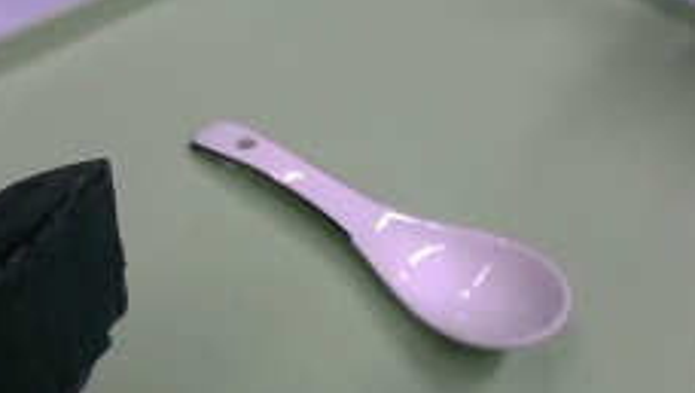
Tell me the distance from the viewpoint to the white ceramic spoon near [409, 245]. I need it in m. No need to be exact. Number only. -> 0.21
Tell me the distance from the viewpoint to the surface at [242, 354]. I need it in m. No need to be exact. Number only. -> 0.18
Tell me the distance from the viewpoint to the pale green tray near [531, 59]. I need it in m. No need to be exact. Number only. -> 0.31
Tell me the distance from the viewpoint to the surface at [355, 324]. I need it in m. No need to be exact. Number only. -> 0.20
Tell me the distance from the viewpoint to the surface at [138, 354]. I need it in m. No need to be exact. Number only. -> 0.18
